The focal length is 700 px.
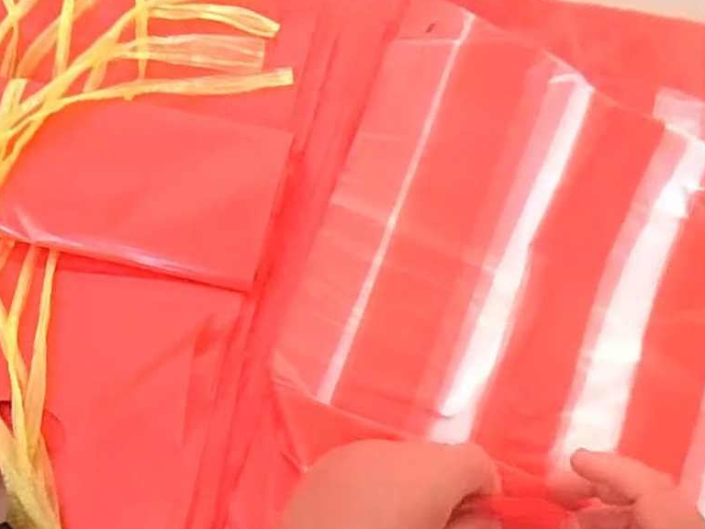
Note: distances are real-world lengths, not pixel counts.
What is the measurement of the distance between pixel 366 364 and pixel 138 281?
5.96 inches

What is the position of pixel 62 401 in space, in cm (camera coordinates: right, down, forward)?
(-17.2, 8.1, 38.5)

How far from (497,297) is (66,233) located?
26.7 centimetres

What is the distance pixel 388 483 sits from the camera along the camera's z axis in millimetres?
314

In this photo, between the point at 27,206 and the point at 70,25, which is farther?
the point at 70,25

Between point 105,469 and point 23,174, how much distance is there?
0.191 m

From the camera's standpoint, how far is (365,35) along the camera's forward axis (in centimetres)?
52.6

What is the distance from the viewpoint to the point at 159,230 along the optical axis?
442 mm

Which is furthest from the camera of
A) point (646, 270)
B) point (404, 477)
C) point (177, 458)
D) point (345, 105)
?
point (345, 105)

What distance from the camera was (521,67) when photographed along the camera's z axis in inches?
18.52

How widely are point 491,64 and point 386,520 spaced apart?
295 mm

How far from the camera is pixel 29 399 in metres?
0.379

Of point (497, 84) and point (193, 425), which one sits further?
point (497, 84)

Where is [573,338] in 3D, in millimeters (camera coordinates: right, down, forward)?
(127, 47, 437)

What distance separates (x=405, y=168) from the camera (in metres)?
0.463

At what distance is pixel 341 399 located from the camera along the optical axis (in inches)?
15.83

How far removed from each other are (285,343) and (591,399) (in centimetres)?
18.0

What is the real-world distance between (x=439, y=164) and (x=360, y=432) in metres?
0.178

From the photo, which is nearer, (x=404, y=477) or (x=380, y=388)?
(x=404, y=477)

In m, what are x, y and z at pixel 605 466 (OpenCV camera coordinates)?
(0.117, 0.097, 0.339)

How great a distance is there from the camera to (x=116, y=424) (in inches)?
15.11

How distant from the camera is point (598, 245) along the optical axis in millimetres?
454

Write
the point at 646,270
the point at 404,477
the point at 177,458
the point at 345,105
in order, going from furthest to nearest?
the point at 345,105 → the point at 646,270 → the point at 177,458 → the point at 404,477
